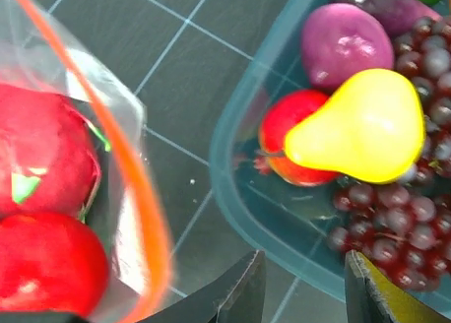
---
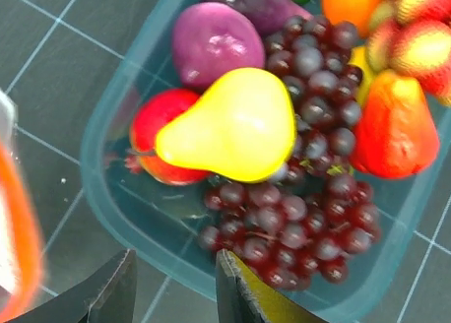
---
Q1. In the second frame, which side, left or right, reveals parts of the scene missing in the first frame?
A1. right

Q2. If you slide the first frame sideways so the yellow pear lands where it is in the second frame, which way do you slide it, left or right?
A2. left

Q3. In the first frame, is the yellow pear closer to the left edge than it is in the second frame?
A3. no

